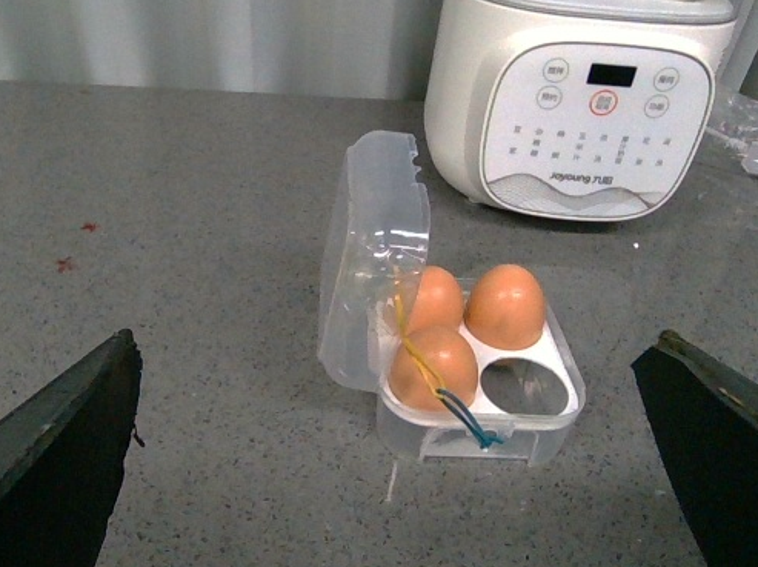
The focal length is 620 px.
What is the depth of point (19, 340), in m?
0.349
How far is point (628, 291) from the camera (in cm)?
42.2
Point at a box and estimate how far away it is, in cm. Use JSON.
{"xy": [528, 403], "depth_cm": 29.0}
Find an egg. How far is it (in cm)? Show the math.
Location: (508, 308)
Edge pixels: (497, 348), (517, 266)
Apparent span = sqrt((517 - 497)^2 + (348 - 266)^2) = 84 px
Physical span: about 4.5 cm
Depth = focal length * physical span / apparent span = 620 * 4.5 / 84 = 33.2 cm
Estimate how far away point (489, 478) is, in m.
0.284
